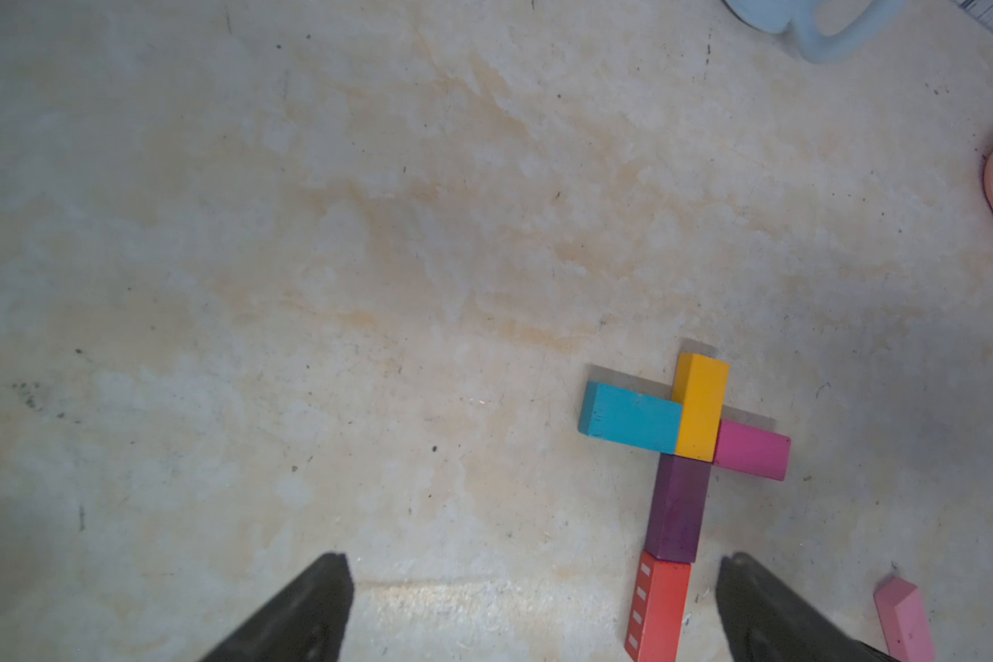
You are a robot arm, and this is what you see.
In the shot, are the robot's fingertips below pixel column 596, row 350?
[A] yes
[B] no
[A]
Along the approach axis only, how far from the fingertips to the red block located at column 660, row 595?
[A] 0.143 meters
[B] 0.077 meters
[B]
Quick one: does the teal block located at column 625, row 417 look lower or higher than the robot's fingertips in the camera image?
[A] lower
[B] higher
[B]
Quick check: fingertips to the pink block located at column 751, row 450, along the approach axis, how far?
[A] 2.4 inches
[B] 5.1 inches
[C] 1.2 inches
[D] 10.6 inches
[B]
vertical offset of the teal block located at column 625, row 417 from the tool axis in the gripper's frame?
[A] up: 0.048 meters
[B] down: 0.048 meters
[B]
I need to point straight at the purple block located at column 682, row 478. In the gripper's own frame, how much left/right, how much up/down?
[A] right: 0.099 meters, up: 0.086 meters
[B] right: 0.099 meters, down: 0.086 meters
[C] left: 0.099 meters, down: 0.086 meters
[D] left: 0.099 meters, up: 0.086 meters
[B]
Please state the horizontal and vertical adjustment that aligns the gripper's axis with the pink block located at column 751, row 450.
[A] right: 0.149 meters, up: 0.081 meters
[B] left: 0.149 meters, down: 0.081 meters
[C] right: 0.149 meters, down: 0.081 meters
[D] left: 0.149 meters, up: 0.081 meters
[C]
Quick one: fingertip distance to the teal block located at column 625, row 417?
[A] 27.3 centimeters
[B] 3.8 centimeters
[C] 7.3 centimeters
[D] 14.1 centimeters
[D]
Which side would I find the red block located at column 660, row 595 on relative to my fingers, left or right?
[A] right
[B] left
[A]
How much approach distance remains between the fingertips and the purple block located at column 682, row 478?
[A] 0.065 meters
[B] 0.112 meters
[B]
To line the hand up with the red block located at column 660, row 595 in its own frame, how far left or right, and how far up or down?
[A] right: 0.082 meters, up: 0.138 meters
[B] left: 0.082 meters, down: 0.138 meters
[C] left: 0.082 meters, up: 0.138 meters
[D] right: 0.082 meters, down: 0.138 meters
[D]
